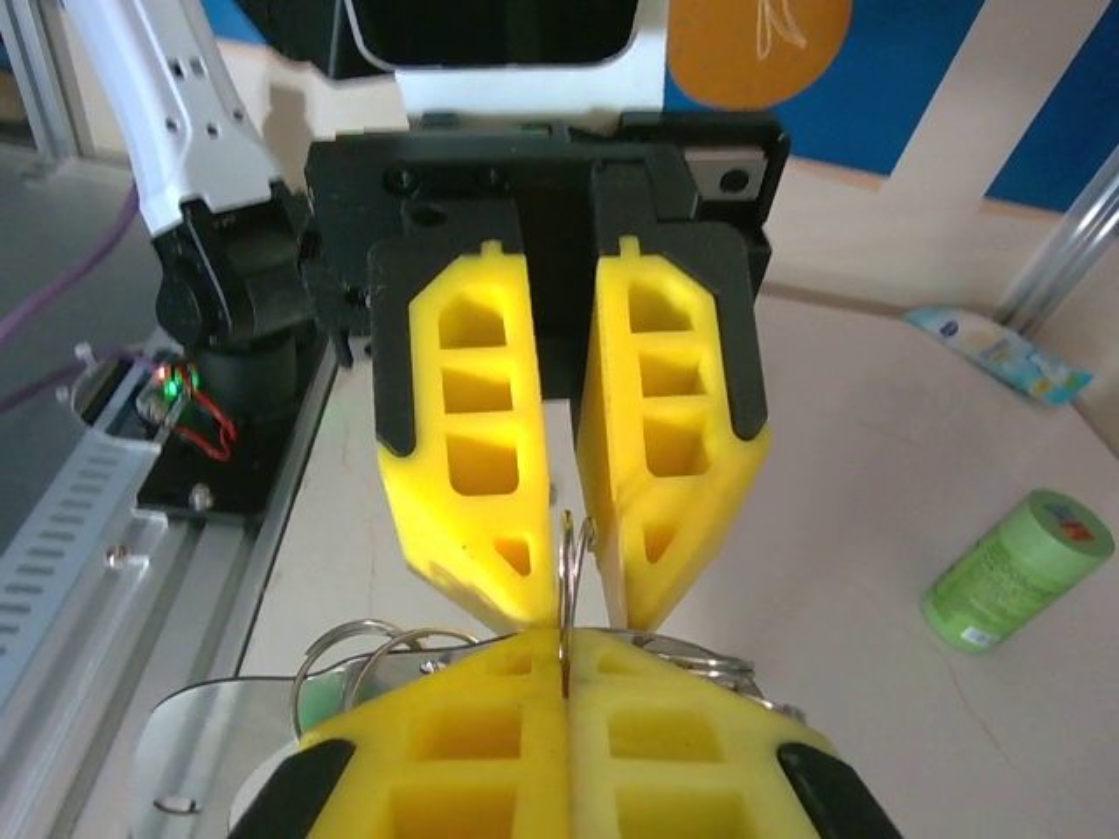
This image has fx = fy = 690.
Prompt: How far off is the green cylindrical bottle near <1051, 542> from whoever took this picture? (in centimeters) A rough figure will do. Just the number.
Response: 37

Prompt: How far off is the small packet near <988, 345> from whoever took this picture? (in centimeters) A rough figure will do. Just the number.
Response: 71

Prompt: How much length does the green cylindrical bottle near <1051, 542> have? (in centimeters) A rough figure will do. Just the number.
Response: 11

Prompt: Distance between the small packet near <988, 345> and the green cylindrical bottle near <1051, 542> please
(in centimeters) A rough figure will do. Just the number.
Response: 41

